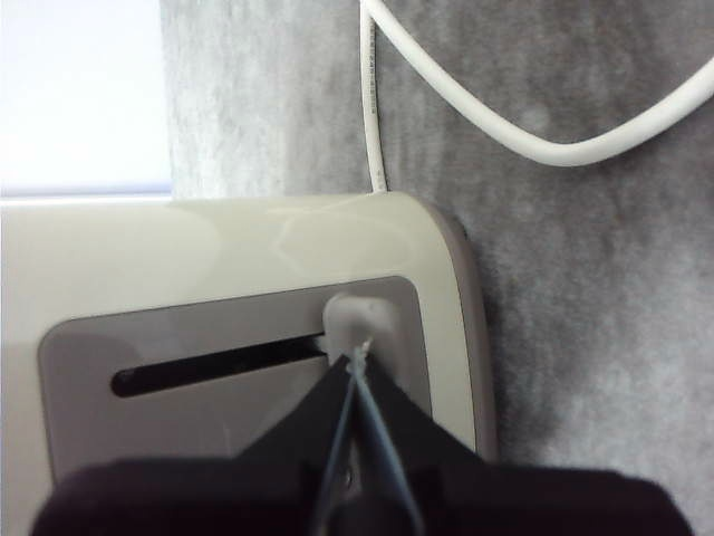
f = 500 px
Has the spot at (497, 225) got more than 20 inches of space between it and the camera?
A: No B: Yes
A: No
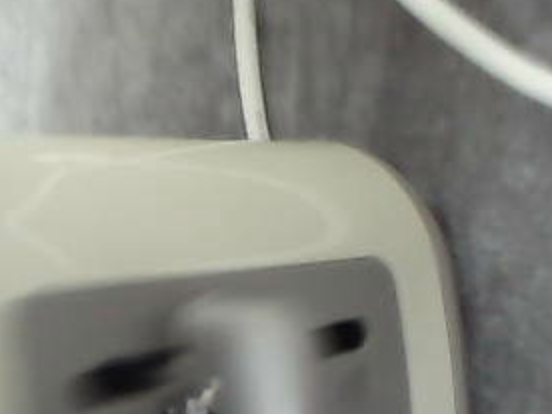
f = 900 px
Has the spot at (301, 191) got more than 3.5 inches of space between it and the camera?
A: No B: Yes
B: Yes
